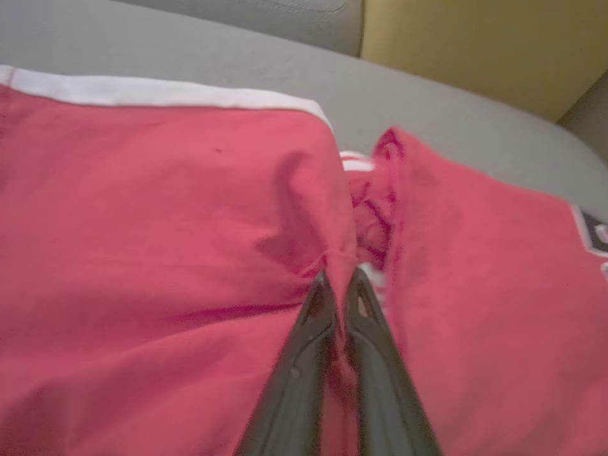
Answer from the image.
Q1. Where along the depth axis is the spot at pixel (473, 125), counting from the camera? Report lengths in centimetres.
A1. 29.0

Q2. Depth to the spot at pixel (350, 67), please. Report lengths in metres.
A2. 0.306

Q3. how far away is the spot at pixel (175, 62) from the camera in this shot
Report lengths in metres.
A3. 0.251

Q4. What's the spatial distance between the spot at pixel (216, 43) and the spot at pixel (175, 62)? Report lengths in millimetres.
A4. 50

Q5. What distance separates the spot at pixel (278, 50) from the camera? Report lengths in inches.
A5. 11.6

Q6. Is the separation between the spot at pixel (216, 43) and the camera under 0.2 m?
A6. No

